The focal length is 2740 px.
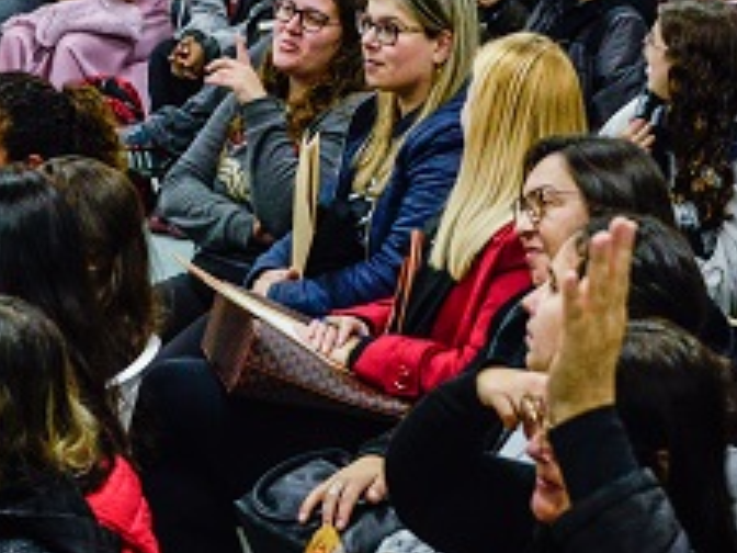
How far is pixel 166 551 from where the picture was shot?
4.73m

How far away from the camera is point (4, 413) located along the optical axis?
3.24 metres

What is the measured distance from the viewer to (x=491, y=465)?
10.9ft

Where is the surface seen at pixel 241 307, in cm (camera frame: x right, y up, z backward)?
(-21, -5, -444)

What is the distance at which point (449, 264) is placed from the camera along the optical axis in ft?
15.1

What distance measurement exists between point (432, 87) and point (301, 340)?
1.08m

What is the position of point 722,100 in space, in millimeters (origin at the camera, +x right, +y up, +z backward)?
(681, 340, -5308)

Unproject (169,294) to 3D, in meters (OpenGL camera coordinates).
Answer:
(-0.40, -0.04, -5.44)

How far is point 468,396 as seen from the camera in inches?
132

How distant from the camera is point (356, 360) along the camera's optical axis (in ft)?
14.6

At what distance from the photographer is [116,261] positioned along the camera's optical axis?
172 inches

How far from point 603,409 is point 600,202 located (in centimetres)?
167

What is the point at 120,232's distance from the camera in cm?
433

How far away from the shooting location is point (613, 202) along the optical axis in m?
4.10
